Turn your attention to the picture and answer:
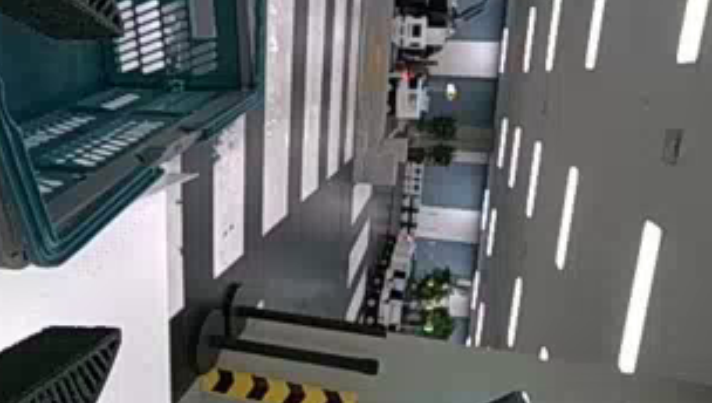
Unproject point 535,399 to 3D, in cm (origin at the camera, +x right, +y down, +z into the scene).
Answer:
(89.8, 100.3, 269.0)

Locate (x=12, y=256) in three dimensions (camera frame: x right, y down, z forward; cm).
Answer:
(-14.8, 2.4, 20.7)

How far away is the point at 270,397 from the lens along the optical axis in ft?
8.292

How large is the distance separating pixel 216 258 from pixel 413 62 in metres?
8.003

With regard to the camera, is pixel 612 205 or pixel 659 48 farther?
pixel 612 205

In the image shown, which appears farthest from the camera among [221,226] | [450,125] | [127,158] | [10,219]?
[450,125]

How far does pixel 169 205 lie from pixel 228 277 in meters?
0.862

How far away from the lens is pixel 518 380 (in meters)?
2.850

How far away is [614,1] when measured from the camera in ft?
17.352

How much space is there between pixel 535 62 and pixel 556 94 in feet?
6.594

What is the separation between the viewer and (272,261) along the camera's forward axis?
11.860 feet

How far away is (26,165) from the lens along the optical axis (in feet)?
0.654

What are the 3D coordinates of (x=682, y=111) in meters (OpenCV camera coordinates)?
(2.245, -0.629, 3.677)

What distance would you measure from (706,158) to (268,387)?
2.959 m

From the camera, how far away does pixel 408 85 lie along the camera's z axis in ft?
29.978

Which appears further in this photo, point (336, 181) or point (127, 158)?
point (336, 181)

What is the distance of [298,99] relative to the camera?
3.785 m

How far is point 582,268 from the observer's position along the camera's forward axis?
5570 mm

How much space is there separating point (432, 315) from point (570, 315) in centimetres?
524.0

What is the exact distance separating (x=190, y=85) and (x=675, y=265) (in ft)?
12.781

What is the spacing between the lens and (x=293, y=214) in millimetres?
4055

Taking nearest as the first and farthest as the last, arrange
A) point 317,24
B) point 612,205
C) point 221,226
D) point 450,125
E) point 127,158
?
point 127,158, point 221,226, point 317,24, point 612,205, point 450,125
